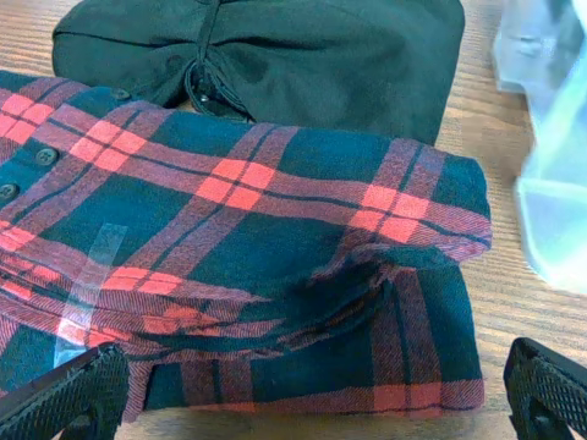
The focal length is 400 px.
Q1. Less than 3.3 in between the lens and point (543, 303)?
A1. No

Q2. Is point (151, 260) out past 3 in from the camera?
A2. Yes

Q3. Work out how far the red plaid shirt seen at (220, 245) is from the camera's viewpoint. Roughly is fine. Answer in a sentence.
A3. That's 7 in.

